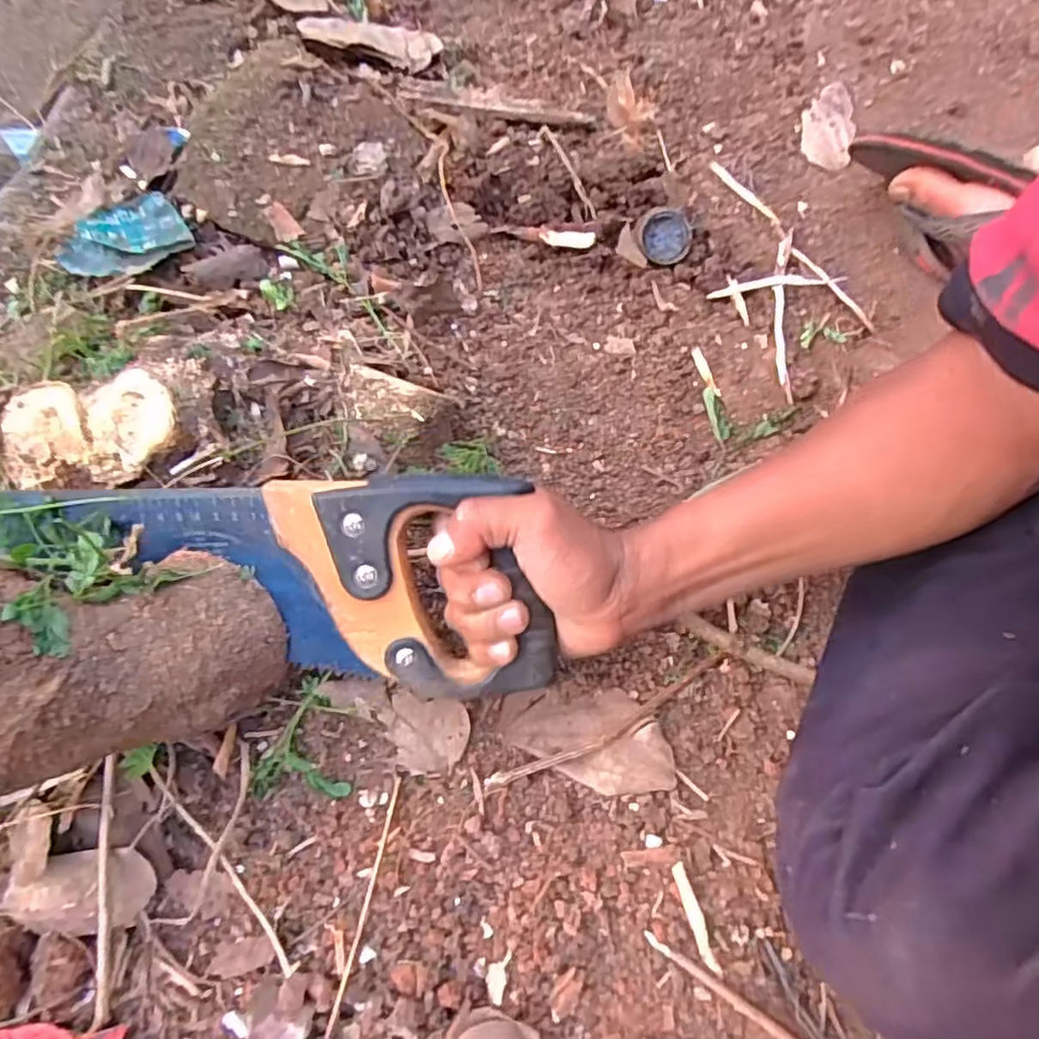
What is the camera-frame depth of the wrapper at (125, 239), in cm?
45.8
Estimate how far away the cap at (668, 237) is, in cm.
48.7
